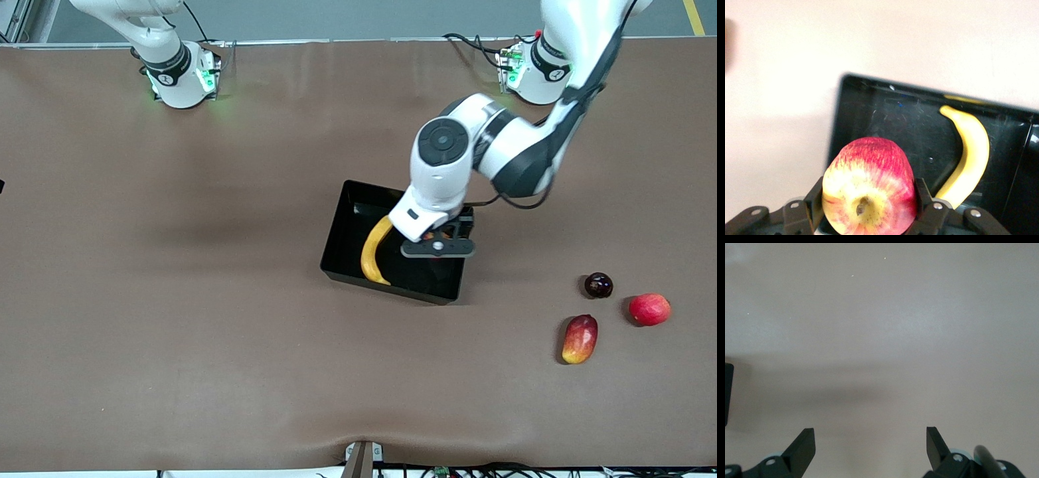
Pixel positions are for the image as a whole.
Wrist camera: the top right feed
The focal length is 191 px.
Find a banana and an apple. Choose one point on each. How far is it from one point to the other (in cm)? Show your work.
Banana: pixel (973, 156), depth ≈ 30.1 cm
Apple: pixel (869, 193), depth ≈ 11.9 cm
Offset in the image plane ≈ 15.2 cm
Depth offset = 30.1 − 11.9 = 18.2 cm
Straight-line distance = √(offset in the image plane² + depth offset²) = √(15.2² + 18.2²) = 23.7 cm
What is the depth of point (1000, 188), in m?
0.339
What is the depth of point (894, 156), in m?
0.136
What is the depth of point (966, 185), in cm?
30.6
